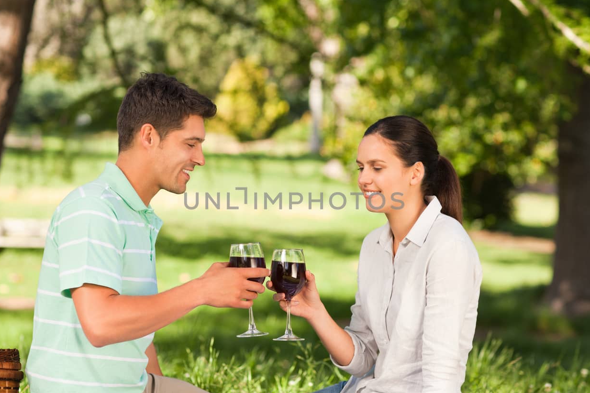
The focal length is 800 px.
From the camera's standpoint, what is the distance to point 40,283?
2.60 meters

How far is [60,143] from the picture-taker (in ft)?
19.1

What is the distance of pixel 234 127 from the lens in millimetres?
6359

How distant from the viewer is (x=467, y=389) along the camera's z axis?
4.33 meters

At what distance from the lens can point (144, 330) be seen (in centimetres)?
239

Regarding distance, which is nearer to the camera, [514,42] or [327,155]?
[514,42]

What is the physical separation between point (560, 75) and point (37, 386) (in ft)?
15.5

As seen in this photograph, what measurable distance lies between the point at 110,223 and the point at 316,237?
1267cm

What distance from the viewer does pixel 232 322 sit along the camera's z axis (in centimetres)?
899

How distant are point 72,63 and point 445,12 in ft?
12.1

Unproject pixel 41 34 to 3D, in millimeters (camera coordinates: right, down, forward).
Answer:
(-2818, -1803, 8847)

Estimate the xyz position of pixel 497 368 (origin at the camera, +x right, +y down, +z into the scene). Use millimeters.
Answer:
(1383, 1176, 5419)

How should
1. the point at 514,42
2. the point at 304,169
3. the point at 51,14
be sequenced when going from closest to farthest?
the point at 514,42
the point at 51,14
the point at 304,169

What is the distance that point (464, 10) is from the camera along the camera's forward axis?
22.8 feet

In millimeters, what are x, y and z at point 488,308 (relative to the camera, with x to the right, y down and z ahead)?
(2405, 1393, 9871)

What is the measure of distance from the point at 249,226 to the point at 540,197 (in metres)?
13.4

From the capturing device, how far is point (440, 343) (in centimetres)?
261

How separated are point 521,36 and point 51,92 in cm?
1847

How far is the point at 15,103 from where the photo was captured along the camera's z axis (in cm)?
549

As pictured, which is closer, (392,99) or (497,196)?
(392,99)

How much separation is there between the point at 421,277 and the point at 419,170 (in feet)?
1.32

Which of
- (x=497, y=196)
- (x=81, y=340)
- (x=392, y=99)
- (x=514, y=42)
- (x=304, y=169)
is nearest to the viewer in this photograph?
(x=81, y=340)

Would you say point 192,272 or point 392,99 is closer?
point 192,272
